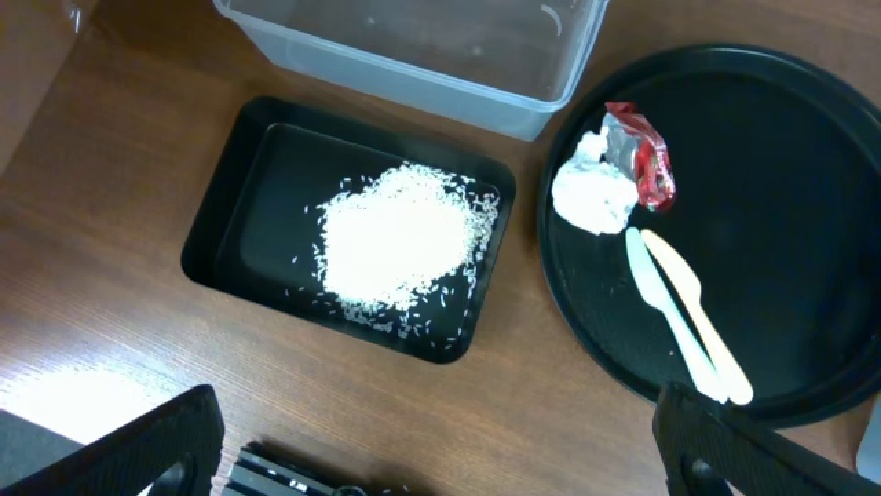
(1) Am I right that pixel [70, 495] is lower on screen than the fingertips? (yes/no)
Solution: Yes.
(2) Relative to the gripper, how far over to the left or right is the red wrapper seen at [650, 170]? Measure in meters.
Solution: Should be 0.186m right.
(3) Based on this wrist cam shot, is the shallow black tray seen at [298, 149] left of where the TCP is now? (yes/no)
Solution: yes
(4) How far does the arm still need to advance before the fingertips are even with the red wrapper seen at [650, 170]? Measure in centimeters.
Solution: 31.7cm in the pointing direction.
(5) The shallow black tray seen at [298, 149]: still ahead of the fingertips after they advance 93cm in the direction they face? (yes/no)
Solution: no
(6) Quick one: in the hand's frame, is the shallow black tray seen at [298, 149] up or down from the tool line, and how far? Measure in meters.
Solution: You'd move 0.036m down.
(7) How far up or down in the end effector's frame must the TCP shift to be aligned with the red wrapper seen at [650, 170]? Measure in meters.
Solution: Go 0.040m down.
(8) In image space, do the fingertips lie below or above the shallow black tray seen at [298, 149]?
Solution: In the photo, the fingertips are below the shallow black tray seen at [298, 149].
